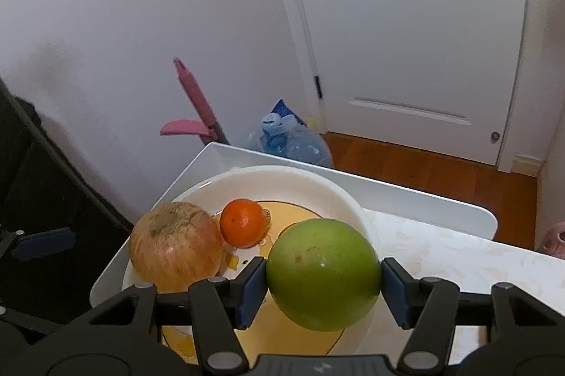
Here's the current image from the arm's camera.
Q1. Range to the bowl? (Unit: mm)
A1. 284

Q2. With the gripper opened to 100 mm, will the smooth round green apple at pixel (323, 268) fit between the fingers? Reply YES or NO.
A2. YES

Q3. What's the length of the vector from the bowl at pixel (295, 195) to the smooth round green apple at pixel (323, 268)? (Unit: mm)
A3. 169

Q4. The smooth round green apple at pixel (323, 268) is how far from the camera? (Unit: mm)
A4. 118

